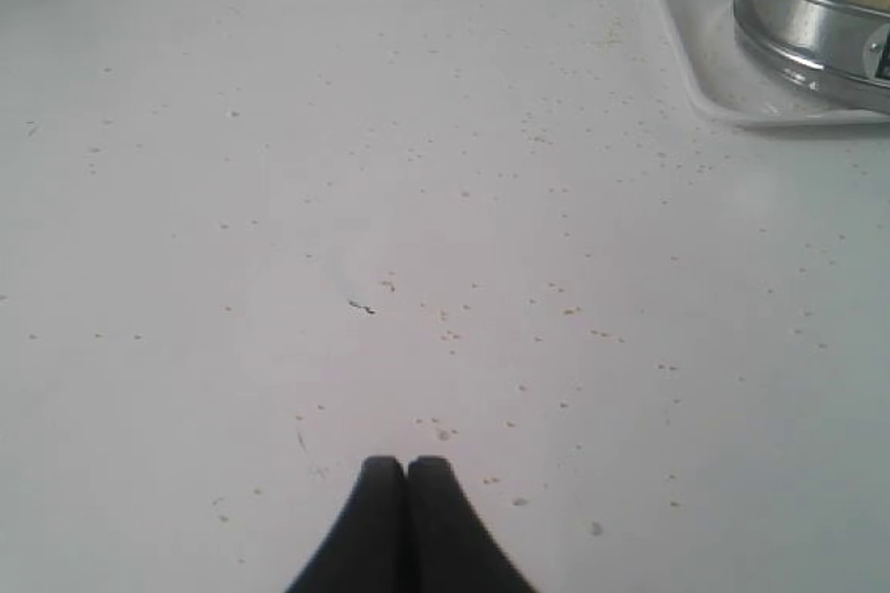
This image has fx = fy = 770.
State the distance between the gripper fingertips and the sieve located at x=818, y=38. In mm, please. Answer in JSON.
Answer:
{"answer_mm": 358}
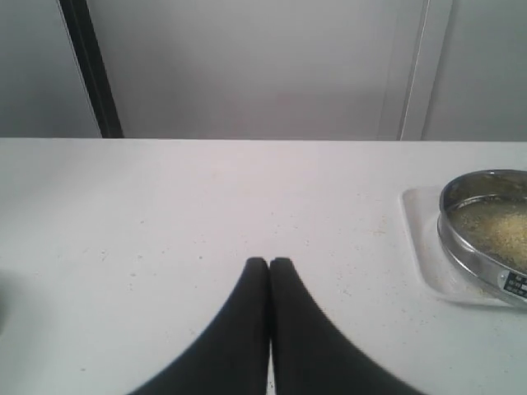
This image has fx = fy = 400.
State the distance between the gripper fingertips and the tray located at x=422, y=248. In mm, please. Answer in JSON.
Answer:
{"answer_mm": 425}
